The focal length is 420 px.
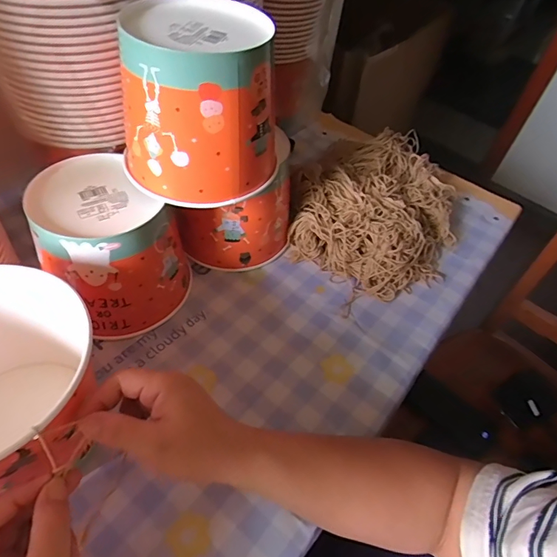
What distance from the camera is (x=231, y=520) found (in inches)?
14.16

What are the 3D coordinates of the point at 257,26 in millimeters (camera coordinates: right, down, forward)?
(-19, -223, 374)

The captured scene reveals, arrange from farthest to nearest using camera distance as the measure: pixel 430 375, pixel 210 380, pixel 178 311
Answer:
1. pixel 430 375
2. pixel 178 311
3. pixel 210 380

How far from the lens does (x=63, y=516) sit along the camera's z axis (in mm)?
267

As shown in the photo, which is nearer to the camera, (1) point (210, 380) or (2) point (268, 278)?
(1) point (210, 380)

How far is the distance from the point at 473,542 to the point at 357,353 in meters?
0.21

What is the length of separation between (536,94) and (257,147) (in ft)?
4.89

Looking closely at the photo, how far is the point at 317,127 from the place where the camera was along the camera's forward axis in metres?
0.82

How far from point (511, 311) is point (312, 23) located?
2.284 ft

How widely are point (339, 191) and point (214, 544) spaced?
426 mm

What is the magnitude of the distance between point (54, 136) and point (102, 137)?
0.05 m

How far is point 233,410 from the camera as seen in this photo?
41.7cm

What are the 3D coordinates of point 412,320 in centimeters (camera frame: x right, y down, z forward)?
(16.8, 5.3, 53.0)

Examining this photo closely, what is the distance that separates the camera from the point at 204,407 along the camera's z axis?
30.5 cm

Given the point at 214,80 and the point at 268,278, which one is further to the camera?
the point at 268,278

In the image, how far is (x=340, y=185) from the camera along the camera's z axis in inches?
22.59

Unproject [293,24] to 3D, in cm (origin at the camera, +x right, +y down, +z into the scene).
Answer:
(2.2, -37.6, 62.6)

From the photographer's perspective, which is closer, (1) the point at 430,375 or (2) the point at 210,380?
(2) the point at 210,380

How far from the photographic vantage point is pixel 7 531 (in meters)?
0.27

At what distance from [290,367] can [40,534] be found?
0.27m

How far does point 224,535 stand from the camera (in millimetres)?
352

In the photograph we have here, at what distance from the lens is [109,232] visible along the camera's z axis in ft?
1.25

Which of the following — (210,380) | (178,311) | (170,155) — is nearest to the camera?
(170,155)
